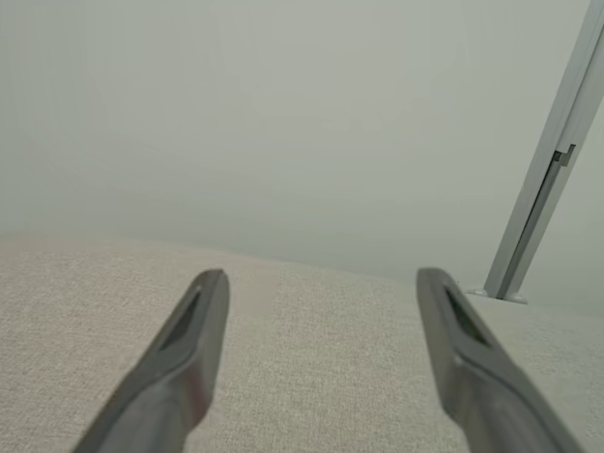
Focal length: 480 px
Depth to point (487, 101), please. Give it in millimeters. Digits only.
668
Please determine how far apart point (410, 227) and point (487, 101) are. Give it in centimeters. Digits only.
22
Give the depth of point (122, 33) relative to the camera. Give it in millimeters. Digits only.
654
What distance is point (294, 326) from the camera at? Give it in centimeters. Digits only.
38
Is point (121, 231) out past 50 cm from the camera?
Yes.
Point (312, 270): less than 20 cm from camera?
No.
